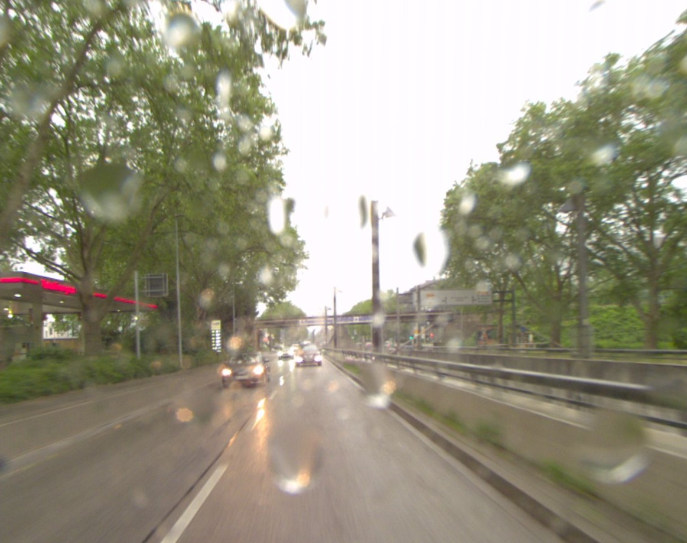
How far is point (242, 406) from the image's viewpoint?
48.3 feet

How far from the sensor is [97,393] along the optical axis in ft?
58.8

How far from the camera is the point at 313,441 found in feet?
29.8

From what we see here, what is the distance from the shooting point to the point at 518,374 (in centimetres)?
2647

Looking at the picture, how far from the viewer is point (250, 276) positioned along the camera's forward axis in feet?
228

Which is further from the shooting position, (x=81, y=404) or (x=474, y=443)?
(x=81, y=404)

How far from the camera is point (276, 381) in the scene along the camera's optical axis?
23598 millimetres

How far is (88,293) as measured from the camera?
1179 inches

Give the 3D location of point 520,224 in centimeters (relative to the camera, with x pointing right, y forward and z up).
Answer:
(1420, 4587, 357)

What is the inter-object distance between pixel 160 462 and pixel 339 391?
1090 cm

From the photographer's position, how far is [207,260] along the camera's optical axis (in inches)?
1810

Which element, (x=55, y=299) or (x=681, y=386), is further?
(x=55, y=299)

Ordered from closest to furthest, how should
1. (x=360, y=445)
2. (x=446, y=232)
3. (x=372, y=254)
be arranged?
(x=360, y=445), (x=372, y=254), (x=446, y=232)

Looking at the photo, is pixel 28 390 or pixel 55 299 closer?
pixel 28 390

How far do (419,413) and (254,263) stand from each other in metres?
60.1

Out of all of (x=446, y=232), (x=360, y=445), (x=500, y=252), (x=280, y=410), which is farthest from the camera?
(x=500, y=252)

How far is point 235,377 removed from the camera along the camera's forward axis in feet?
64.9

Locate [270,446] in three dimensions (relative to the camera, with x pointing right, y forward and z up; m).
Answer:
(-1.23, 8.51, -2.89)

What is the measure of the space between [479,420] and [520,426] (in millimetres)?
1483

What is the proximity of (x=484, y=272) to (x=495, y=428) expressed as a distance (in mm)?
62884

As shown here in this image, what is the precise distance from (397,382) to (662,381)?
310 inches

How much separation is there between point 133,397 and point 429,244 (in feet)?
149

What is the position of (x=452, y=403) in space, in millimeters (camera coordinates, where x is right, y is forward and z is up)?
(1768, 8786, -2194)
